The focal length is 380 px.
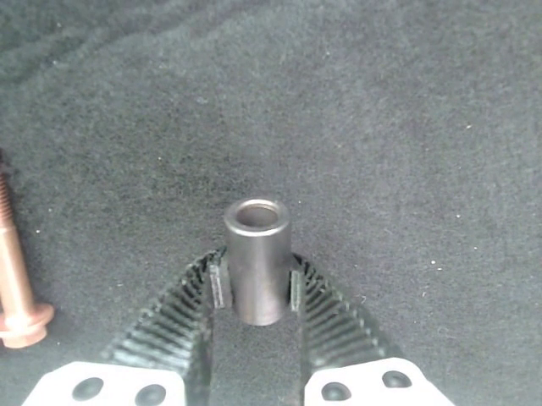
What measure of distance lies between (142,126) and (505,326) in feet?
0.53

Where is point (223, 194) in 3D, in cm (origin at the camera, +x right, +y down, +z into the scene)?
(-1.6, -0.1, 14.1)

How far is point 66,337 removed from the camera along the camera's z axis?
0.17 metres

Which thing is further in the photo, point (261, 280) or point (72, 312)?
point (72, 312)

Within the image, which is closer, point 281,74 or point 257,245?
point 257,245

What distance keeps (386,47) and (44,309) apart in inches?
6.30

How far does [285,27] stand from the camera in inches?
4.74

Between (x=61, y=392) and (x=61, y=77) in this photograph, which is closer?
(x=61, y=392)

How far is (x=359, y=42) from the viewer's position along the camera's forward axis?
0.399ft

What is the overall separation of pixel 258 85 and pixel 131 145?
0.05 meters

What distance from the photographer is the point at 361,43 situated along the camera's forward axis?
0.399 ft

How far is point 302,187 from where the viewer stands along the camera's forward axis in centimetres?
13.9

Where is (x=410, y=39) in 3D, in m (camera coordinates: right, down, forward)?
(0.045, -0.049, 0.121)

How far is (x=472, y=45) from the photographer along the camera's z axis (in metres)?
0.12

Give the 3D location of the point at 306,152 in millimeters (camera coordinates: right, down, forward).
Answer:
(14, -16, 135)

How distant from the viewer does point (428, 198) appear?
0.14 m

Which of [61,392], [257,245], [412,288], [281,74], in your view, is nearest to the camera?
[61,392]

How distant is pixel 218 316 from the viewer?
0.16 metres

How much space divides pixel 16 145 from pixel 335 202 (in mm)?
116

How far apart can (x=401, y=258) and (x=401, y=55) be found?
0.07 meters

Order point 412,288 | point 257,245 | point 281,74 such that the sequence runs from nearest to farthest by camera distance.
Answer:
point 257,245, point 281,74, point 412,288

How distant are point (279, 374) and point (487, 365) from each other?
0.292 feet

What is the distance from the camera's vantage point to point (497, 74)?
0.404 ft
